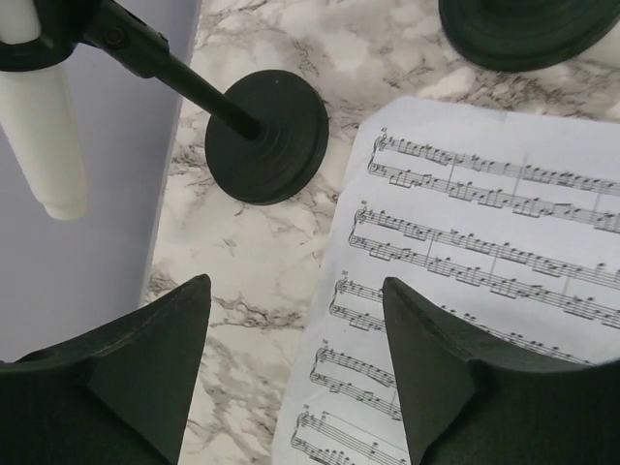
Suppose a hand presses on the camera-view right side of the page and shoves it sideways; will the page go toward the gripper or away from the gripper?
Toward the gripper
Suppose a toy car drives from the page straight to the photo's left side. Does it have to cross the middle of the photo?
Yes
